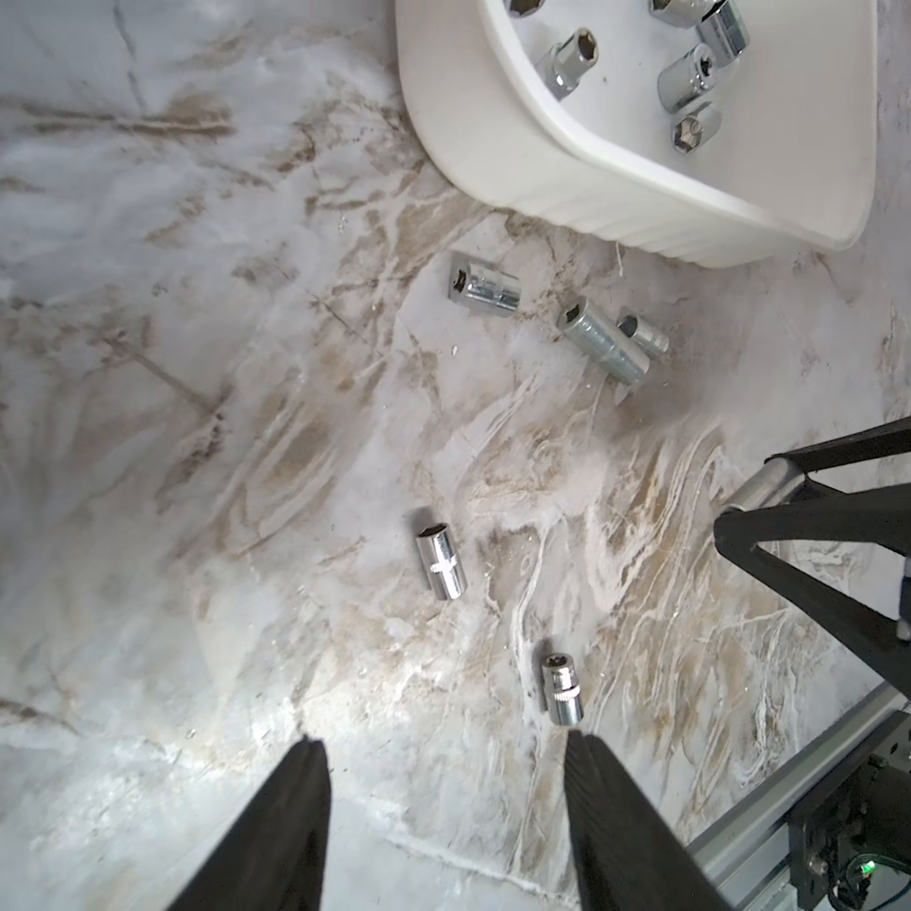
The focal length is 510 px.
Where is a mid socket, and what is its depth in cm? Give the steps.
Pixel: (439, 563)
Endpoints: (430, 527), (453, 599)
Apparent span = √((453 − 430)² + (599 − 527)²) = 76 px
True span ≈ 2.7 cm
Depth = focal length × true span ÷ apparent span = 510 × 2.7 ÷ 76 = 18.1 cm
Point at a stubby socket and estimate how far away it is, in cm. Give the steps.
Pixel: (486, 288)
Endpoints: (449, 274), (520, 298)
Apparent span = √((520 − 449)² + (298 − 274)²) = 75 px
True span ≈ 2.9 cm
Depth = focal length × true span ÷ apparent span = 510 × 2.9 ÷ 75 = 19.7 cm
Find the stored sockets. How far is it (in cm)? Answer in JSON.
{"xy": [685, 80], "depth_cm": 24.7}
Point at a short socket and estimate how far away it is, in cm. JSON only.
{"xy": [645, 335], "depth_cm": 24.2}
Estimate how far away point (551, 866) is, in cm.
23.4
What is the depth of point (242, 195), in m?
0.160
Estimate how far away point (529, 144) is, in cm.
15.4
